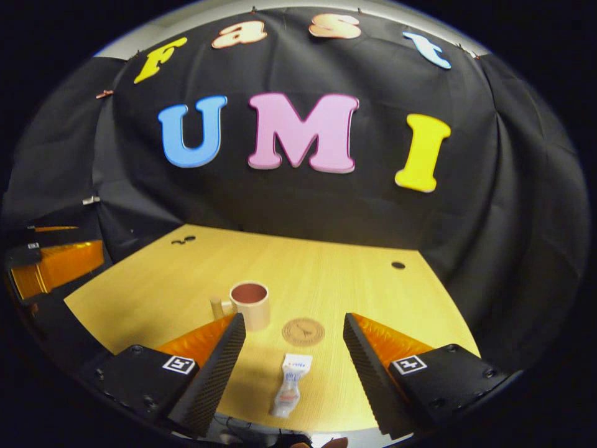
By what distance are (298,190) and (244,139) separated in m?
0.28

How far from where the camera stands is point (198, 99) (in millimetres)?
536

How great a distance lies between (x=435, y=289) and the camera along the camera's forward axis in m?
0.49

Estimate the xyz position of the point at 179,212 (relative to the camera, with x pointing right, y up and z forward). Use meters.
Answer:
(-0.537, 0.063, 0.789)

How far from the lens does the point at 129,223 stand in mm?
724

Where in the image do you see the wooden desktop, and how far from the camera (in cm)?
(330, 280), 56.6 cm

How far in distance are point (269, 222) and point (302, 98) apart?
21.27 inches

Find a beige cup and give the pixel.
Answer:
(250, 304)

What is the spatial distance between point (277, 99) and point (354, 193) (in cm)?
45.1

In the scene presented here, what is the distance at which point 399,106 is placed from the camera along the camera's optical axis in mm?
489

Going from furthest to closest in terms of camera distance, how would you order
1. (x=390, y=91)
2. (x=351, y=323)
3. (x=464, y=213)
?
(x=464, y=213), (x=390, y=91), (x=351, y=323)

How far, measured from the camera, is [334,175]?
2.129 ft

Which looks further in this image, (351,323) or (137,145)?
(137,145)

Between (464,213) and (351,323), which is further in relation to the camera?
(464,213)

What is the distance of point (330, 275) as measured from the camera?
0.59m

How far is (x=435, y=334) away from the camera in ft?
1.04

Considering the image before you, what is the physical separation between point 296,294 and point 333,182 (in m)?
0.43

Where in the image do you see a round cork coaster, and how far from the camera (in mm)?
(303, 331), 372 mm

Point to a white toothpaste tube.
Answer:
[289, 385]

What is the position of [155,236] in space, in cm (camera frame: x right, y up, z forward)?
(-71.0, -6.3, 80.6)

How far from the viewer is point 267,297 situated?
342mm
